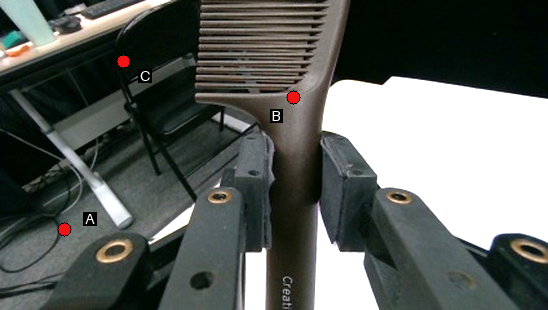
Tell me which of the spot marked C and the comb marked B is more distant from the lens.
The spot marked C.
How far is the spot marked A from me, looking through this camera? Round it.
~127 cm.
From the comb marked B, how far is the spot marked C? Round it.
~84 cm.
